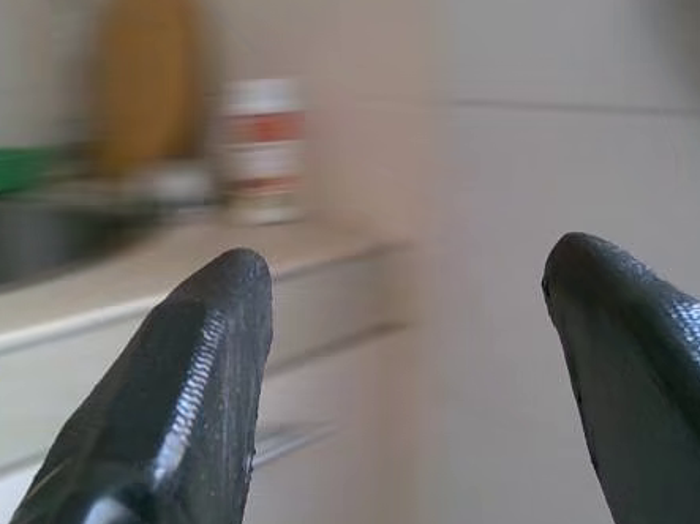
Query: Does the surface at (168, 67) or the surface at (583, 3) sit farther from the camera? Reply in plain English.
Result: Farther: the surface at (168, 67)
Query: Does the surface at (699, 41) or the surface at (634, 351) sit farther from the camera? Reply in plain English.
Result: Farther: the surface at (699, 41)
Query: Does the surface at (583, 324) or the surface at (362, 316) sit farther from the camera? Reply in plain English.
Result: Farther: the surface at (362, 316)
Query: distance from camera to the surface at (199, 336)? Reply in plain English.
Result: It's about 6.9 cm away.
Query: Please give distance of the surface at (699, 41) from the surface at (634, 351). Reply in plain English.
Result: Looks like 30.4 cm.
